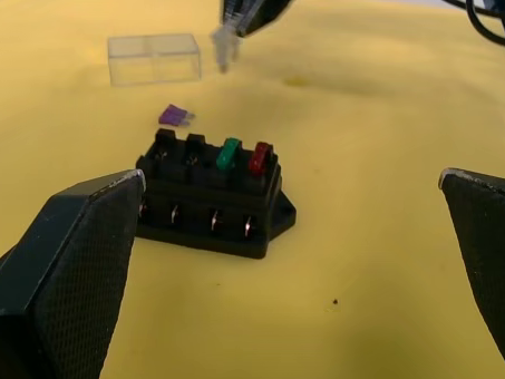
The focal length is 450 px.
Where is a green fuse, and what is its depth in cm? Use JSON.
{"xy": [226, 154], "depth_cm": 18.8}
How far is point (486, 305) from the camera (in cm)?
8.4
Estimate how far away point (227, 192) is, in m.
0.18
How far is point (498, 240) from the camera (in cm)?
8.0
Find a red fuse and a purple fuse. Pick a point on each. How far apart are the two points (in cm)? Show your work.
Red fuse: at (259, 158), depth ≈ 18.4 cm
Purple fuse: at (173, 115), depth ≈ 28.0 cm
Difference in the image plane ≈ 5.9 cm
Depth difference = 28.0 - 18.4 = 9.6 cm
Straight-line distance = sqrt(difference in the image plane^2 + depth difference^2) = sqrt(5.9^2 + 9.6^2) = 11.3 cm
